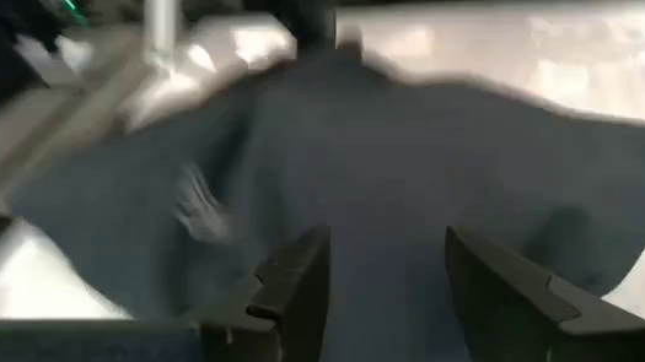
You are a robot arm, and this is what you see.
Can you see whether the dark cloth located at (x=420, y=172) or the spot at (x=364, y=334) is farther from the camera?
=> The dark cloth located at (x=420, y=172)
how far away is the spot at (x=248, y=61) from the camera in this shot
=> 433 mm
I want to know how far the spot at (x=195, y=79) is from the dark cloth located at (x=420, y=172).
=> 302 mm
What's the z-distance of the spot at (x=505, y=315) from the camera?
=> 69 mm
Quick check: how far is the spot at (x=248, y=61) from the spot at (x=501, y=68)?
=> 258 mm
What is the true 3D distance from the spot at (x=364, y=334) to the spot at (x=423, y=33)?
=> 354 mm
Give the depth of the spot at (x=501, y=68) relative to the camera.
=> 353 mm
